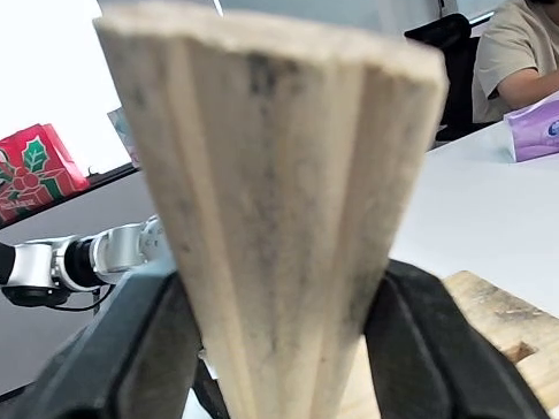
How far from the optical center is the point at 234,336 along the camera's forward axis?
0.261 feet

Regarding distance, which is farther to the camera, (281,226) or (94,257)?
(94,257)

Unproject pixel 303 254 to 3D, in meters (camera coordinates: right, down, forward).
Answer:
(0.004, 0.009, 0.065)

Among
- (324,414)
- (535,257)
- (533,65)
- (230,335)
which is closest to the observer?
(230,335)

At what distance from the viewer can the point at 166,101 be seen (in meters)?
0.055

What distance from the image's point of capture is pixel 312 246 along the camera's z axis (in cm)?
6.4

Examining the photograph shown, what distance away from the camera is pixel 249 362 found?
0.085 m

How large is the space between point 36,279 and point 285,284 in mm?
404

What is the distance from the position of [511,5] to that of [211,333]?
135.3 cm

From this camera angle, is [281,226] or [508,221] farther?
[508,221]

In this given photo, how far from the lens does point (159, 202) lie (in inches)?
2.45

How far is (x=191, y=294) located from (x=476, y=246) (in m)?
0.415

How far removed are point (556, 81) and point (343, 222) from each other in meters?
1.114

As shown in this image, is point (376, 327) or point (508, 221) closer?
point (376, 327)

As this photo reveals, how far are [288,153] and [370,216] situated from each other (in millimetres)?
19

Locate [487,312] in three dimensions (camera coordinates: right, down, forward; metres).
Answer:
(0.162, 0.080, 0.269)

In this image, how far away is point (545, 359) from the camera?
0.700ft

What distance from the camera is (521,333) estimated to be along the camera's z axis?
240 millimetres

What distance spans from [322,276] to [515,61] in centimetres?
119.7

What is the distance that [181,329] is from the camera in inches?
2.75

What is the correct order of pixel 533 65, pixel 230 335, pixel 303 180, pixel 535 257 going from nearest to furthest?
1. pixel 303 180
2. pixel 230 335
3. pixel 535 257
4. pixel 533 65

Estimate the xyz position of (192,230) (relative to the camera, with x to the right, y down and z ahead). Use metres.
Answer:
(-0.016, 0.004, 0.063)

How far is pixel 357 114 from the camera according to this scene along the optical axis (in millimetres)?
56
